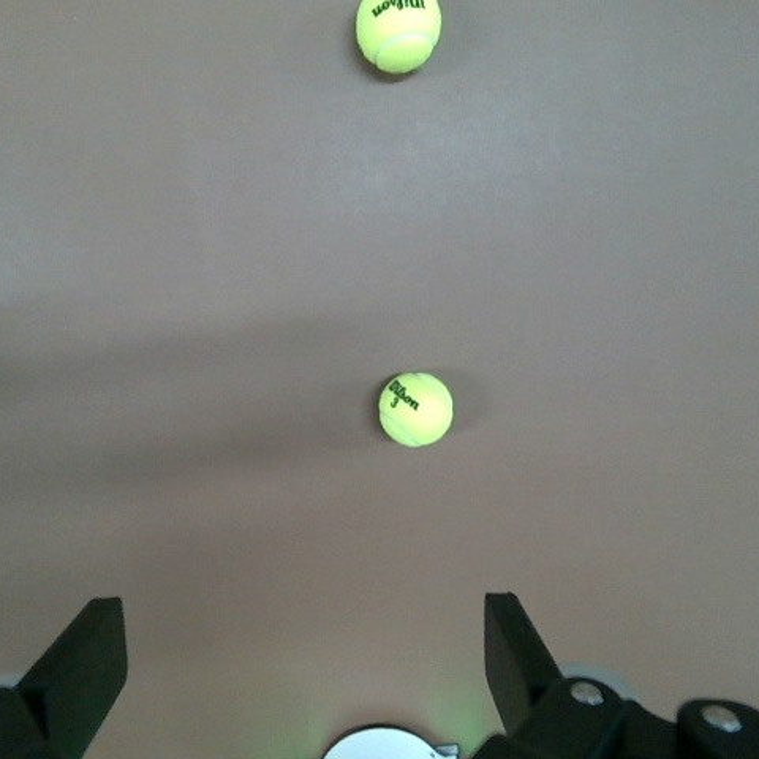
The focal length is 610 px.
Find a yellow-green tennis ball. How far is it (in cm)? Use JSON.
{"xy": [396, 30], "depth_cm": 47.2}
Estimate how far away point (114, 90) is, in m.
0.53
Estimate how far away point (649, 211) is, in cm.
55.8
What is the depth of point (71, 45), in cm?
52.1
